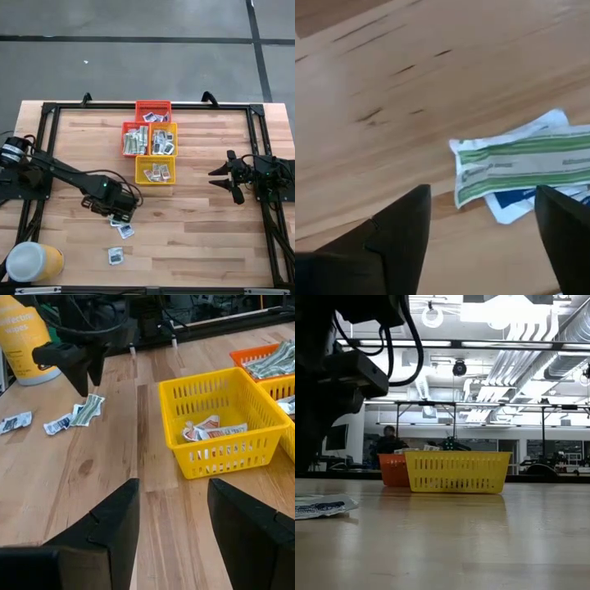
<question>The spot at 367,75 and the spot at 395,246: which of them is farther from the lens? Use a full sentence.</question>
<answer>Between the spot at 367,75 and the spot at 395,246, the one lying at greater depth is the spot at 367,75.</answer>
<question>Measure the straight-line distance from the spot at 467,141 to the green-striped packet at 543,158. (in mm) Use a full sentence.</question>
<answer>The distance separating the spot at 467,141 and the green-striped packet at 543,158 is roughly 39 millimetres.</answer>
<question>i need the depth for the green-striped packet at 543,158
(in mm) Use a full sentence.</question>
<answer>Seen from the camera, the green-striped packet at 543,158 lies at a depth of 131 millimetres.</answer>
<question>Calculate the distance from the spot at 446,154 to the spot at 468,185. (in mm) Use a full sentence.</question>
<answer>A string stretched from the spot at 446,154 to the spot at 468,185 would measure 20 millimetres.</answer>
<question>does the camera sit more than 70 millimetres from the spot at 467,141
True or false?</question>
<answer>True.</answer>
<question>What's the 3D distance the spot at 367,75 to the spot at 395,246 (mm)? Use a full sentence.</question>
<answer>A string stretched from the spot at 367,75 to the spot at 395,246 would measure 76 millimetres.</answer>
